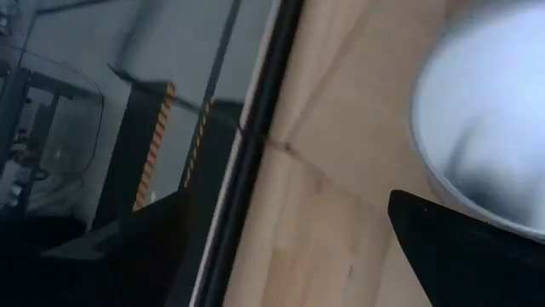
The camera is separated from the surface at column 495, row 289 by 6.4 centimetres.
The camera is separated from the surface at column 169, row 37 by 177.7 centimetres.
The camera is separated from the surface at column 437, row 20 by 17.3 centimetres.
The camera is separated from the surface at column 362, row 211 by 21.7 centimetres.
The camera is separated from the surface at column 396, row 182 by 16.8 centimetres.
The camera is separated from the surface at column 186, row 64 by 160.7 centimetres.
